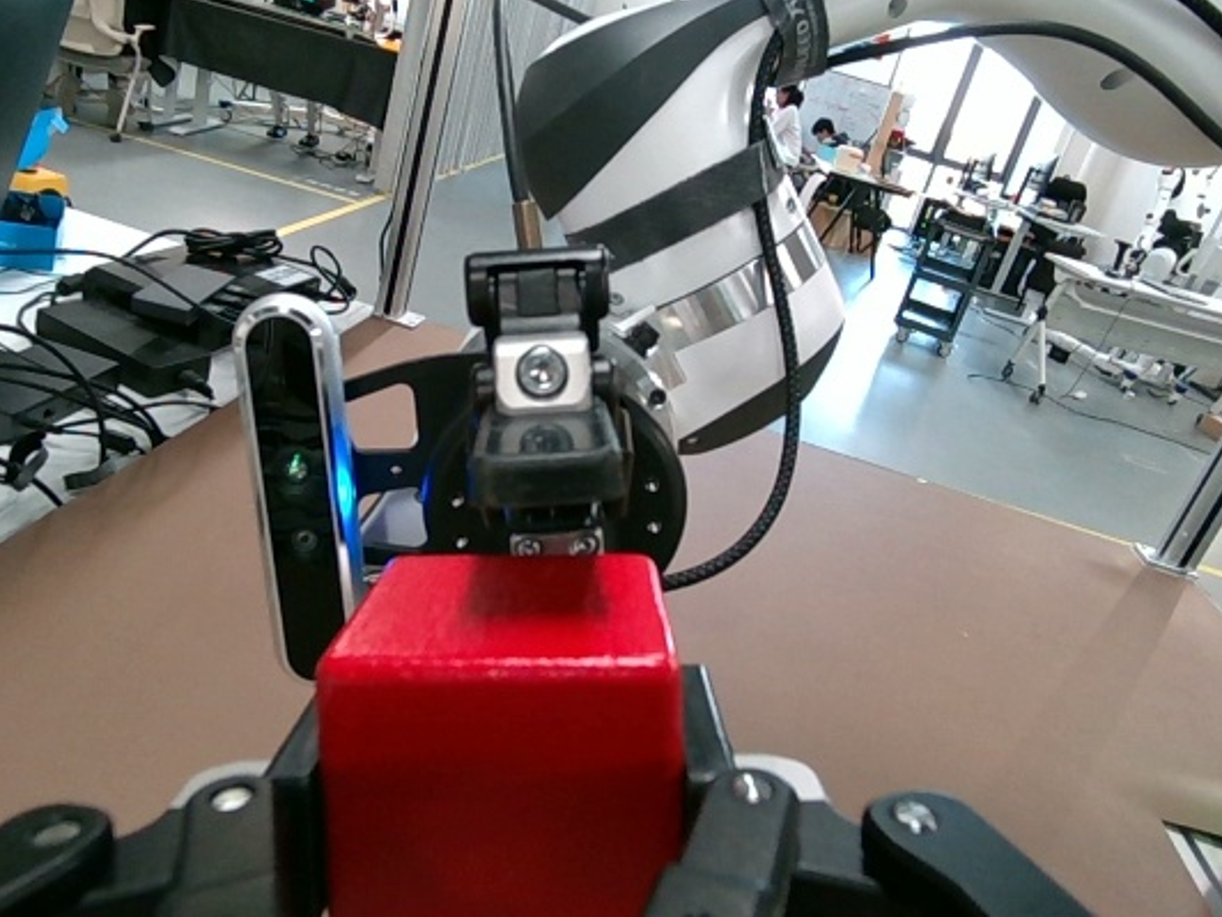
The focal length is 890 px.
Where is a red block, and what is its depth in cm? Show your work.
Pixel: (504, 757)
Edges: (323, 738), (681, 734)
Span in the image = √((681 - 323)² + (738 - 734)²) = 358 px
Actual span ≈ 4.7 cm
Depth = focal length · actual span / span in the image = 890 · 4.7 / 358 = 11.7 cm
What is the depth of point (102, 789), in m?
0.51
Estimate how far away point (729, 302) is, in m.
0.37
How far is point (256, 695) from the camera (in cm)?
60.1
